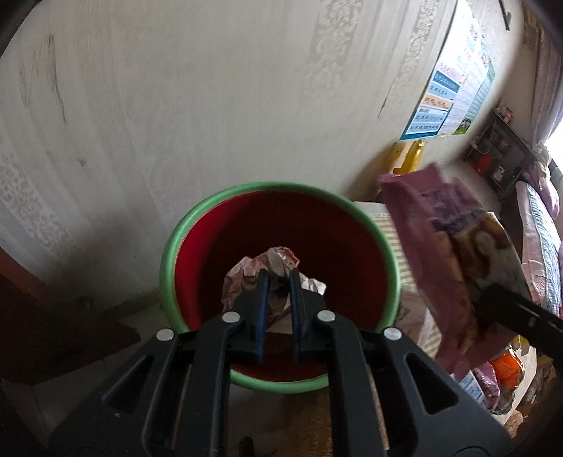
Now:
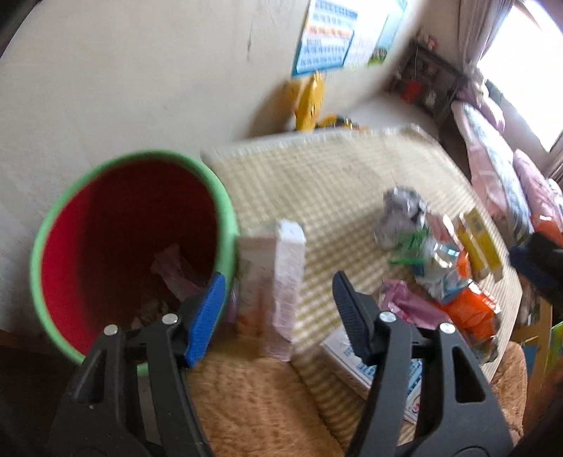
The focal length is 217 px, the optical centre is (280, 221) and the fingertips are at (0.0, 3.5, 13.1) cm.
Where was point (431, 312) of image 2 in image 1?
[484, 362]
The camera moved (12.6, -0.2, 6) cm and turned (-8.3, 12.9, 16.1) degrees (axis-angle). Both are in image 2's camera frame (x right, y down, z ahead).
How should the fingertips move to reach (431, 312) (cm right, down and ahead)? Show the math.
In image 1: (484, 362)
Lens distortion: too large to triangulate
Estimated depth ≈ 16.1 cm
Right of the camera ≈ 14.9 cm
Down from the camera ≈ 9.0 cm
From the fingertips = (right, down, depth) - fingertips = (14.9, 9.0, 16.1) - (0.0, 3.5, 13.1) = (14.9, 5.5, 3.0) cm
Would the fingertips close on that exact spot? no
